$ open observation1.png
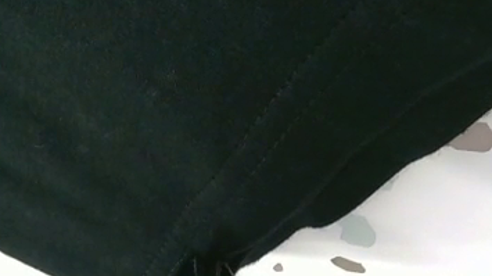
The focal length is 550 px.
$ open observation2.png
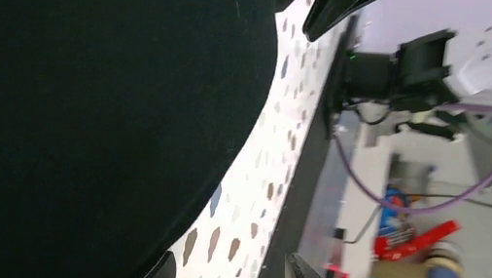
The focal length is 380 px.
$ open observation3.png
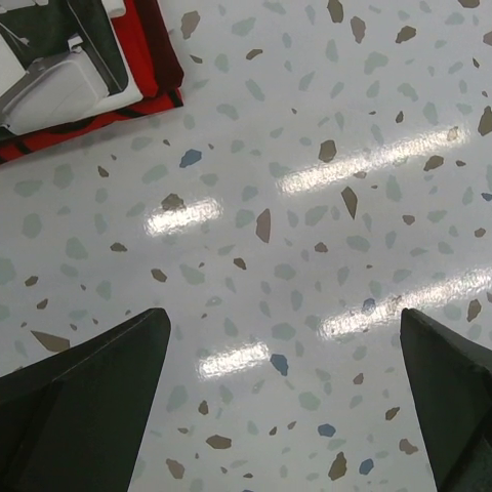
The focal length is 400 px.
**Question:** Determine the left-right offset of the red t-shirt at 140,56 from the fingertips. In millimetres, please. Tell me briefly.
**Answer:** About 99 millimeters to the left.

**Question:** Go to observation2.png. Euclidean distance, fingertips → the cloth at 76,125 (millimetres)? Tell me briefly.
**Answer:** About 75 millimeters.

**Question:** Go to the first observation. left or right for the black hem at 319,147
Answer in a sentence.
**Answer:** It's right for the black hem at 319,147.

